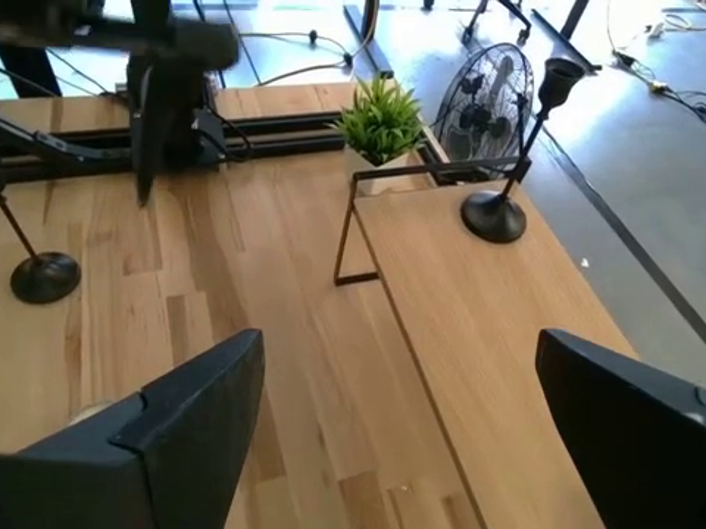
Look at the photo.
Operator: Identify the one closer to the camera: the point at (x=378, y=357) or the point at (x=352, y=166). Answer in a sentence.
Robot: The point at (x=378, y=357) is closer.
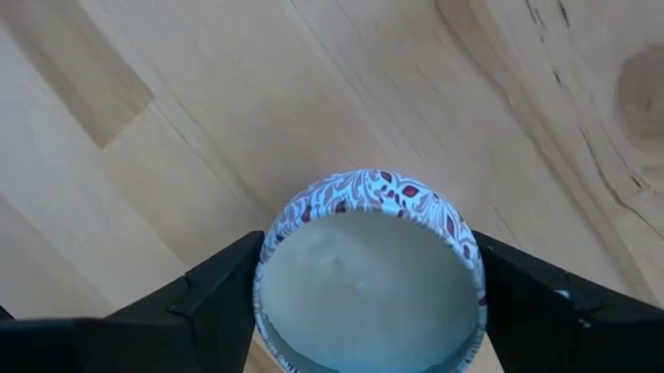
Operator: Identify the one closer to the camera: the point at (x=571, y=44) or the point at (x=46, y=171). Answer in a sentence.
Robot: The point at (x=571, y=44) is closer.
